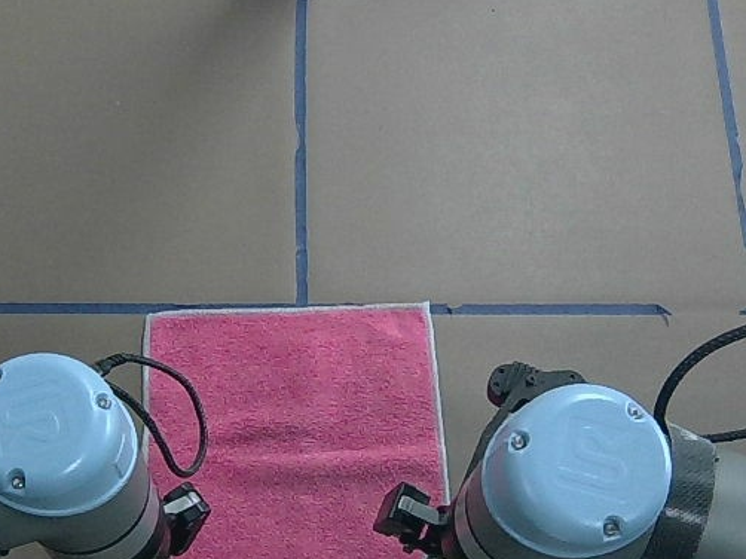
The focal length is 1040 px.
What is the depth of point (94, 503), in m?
0.51
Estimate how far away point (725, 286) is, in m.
0.90
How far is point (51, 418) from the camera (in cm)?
48.3
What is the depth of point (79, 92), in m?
0.98
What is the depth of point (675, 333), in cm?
89.8
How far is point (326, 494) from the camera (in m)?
0.83
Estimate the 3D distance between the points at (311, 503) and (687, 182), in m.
0.46
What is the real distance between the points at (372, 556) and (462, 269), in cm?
27.1
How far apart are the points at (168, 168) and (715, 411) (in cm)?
52.4
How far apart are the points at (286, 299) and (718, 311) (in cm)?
37.5
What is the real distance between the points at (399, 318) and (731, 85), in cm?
40.7
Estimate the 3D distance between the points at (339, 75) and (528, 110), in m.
0.18
